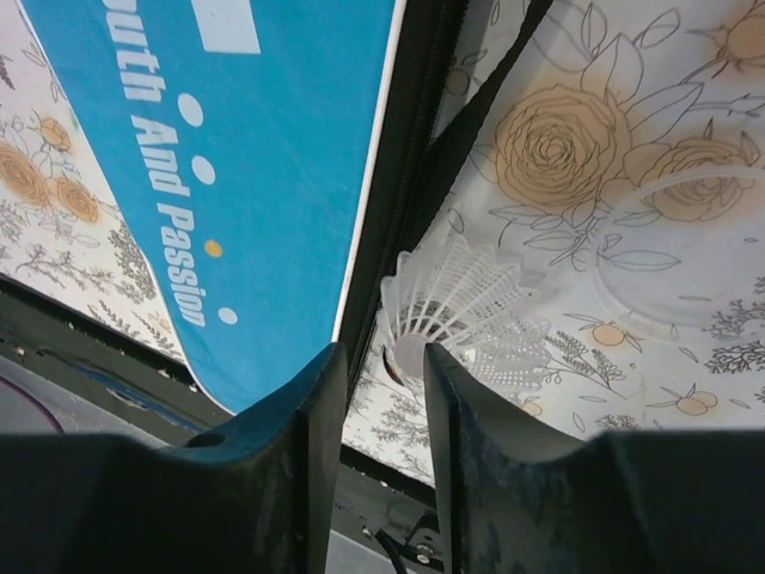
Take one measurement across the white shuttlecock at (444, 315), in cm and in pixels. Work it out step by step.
Actual size: about 6.6 cm
Endpoints: (378, 313), (539, 319)
Size in pixels = sqrt((539 - 378)^2 + (319 - 313)^2) = 161 px
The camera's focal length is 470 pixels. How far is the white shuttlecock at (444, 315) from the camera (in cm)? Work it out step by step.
Depth = focal length * actual size / size in pixels = 470 * 6.6 / 161 = 19.3 cm
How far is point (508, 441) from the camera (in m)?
0.071
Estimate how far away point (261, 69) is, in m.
0.149
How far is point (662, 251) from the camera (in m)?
0.154
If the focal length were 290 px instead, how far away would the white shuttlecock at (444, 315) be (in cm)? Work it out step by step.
Depth = focal length * actual size / size in pixels = 290 * 6.6 / 161 = 11.9 cm
